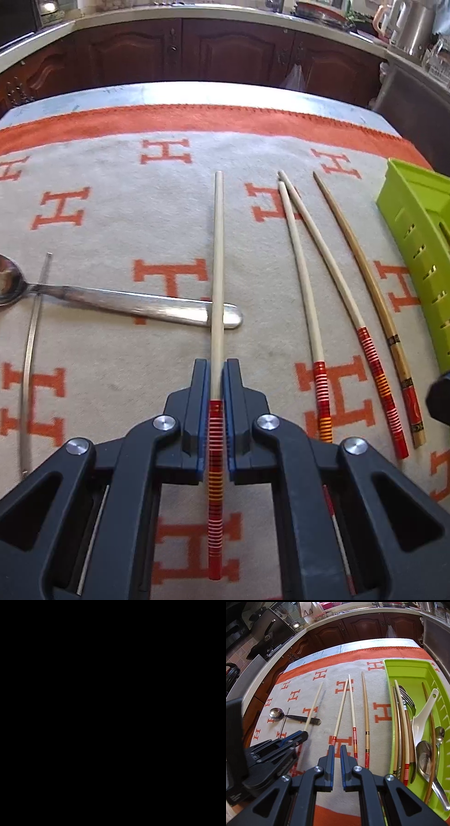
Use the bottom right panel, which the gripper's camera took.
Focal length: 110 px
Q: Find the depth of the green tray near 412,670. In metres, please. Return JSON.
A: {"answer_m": 0.182}
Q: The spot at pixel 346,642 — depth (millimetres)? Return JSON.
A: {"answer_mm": 841}
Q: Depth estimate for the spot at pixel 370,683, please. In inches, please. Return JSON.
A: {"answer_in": 9.1}
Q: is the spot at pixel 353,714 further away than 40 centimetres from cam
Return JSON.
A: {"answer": false}
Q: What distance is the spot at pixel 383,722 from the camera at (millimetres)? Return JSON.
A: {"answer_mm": 176}
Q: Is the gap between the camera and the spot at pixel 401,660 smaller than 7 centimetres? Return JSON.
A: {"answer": false}
